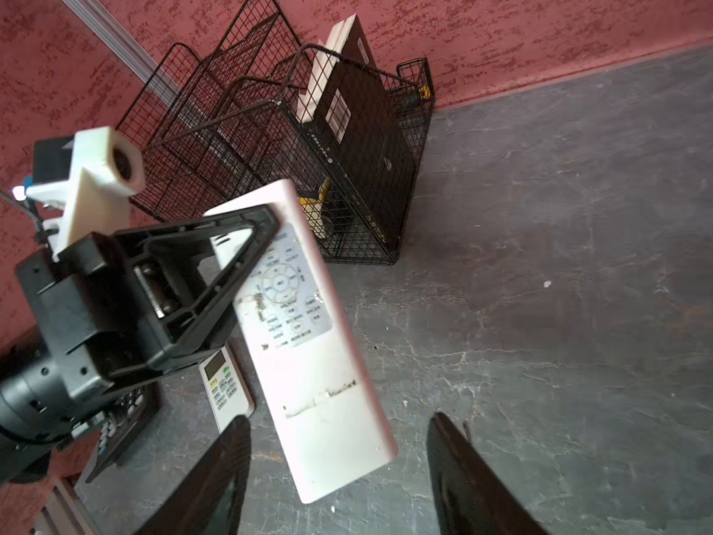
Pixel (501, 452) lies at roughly 27cm from the camera.
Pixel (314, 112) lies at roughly 25cm from the camera.
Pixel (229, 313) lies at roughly 18cm from the camera.
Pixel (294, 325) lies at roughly 16cm from the camera.
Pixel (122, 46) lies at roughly 55cm from the camera.
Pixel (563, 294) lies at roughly 31cm from the camera.
